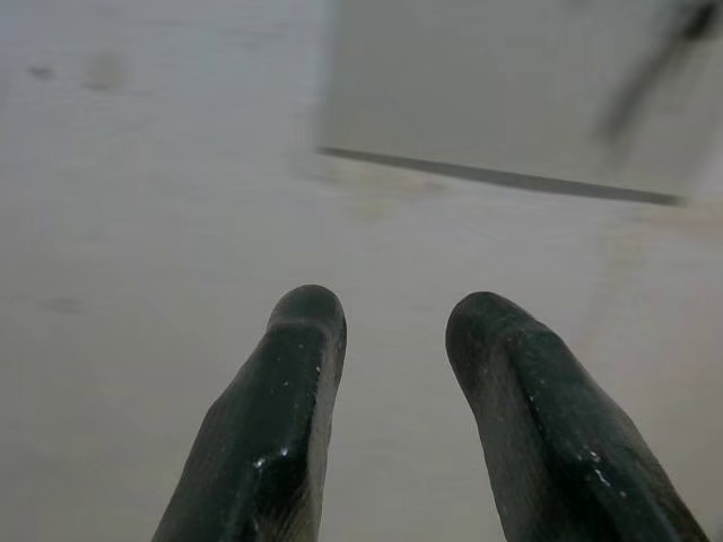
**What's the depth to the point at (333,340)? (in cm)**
8.1 cm

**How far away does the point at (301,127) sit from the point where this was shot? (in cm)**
30.5 cm

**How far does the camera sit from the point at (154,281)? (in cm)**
36.1 cm

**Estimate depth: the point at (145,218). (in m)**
0.333 m

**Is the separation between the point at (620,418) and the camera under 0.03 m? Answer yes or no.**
no

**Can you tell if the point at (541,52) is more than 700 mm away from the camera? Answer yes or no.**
no

